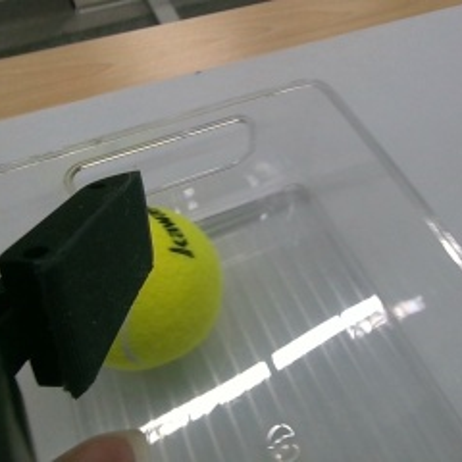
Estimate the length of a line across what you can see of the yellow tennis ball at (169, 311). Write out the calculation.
Real size ≈ 5.7 cm
Edge pixels: (153, 369), (194, 224)
Size in the image = sqrt((194 - 153)^2 + (369 - 224)^2) = 151 px
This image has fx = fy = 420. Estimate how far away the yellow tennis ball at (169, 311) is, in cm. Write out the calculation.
Distance = focal length * real size / size in the image = 420 * 5.7 / 151 = 15.9 cm
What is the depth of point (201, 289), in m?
0.158
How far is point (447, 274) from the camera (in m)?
0.227
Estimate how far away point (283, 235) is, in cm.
23.1
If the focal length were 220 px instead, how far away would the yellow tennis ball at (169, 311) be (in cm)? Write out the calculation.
Distance = focal length * real size / size in the image = 220 * 5.7 / 151 = 8.3 cm
